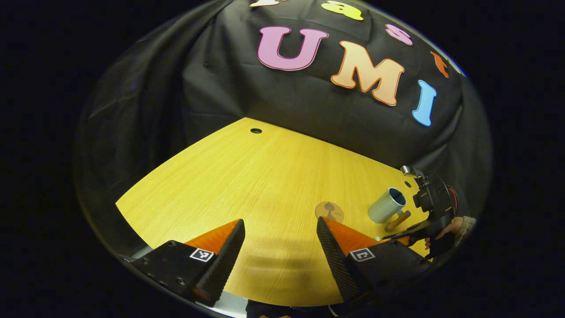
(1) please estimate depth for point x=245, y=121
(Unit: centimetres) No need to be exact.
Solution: about 71cm
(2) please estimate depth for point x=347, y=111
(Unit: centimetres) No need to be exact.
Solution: about 57cm
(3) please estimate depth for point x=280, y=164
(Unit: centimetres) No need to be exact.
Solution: about 46cm
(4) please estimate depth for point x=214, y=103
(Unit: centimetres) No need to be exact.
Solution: about 64cm
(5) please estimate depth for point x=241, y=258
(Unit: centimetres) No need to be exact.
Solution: about 19cm
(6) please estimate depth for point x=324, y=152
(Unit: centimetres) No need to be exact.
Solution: about 61cm
